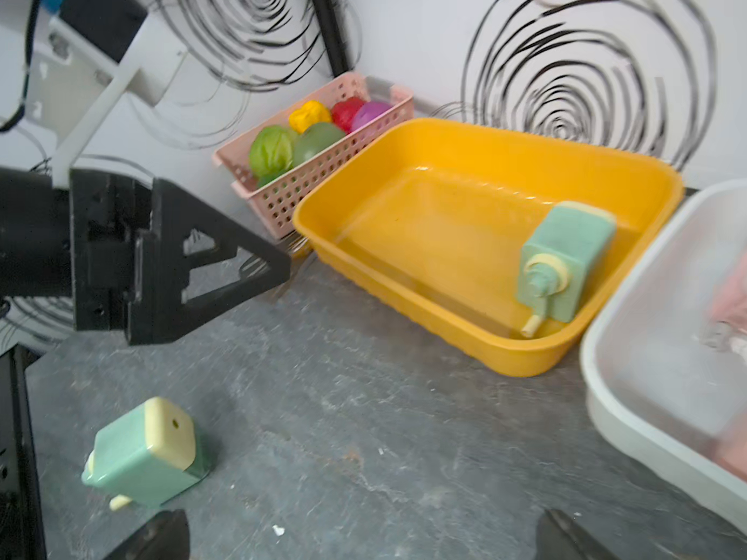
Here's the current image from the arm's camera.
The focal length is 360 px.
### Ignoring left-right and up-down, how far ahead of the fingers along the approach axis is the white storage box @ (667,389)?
Approx. 16.9 centimeters.

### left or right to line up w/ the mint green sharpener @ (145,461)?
Left.

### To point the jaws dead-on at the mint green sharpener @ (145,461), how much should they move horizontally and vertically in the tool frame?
17.8 centimeters to the left; 14.2 centimeters down.

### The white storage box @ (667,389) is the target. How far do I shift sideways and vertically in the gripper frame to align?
23.8 centimeters to the right; 8.2 centimeters down.

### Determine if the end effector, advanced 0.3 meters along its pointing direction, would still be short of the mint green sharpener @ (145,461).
No.

